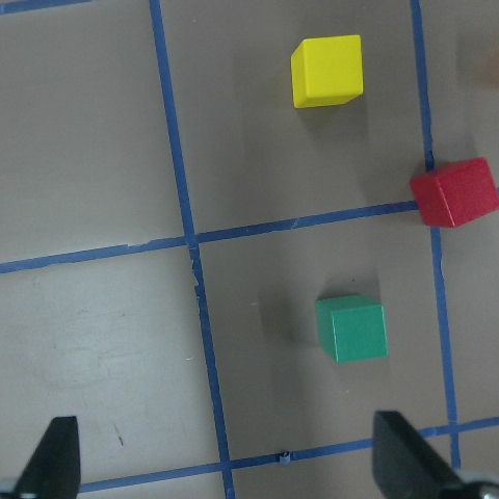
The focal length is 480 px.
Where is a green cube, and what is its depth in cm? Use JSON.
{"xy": [351, 321], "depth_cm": 44.2}
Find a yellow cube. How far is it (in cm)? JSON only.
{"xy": [325, 64], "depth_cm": 41.3}
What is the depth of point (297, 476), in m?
0.505
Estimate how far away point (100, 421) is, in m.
0.492
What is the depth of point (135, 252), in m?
0.474
